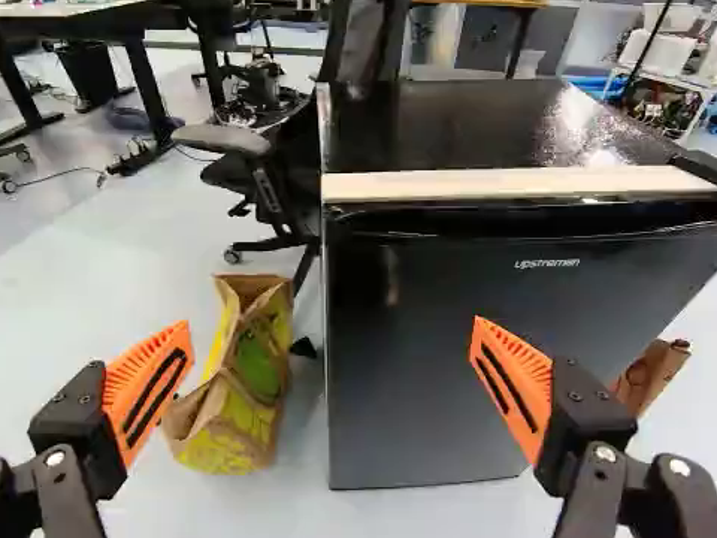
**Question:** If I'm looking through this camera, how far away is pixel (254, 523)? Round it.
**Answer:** Around 81 centimeters.

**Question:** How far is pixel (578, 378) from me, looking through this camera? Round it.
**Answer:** Around 14 centimeters.

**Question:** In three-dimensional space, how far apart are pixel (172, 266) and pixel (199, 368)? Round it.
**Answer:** Around 52 centimeters.

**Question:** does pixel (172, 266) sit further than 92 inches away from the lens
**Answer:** No.

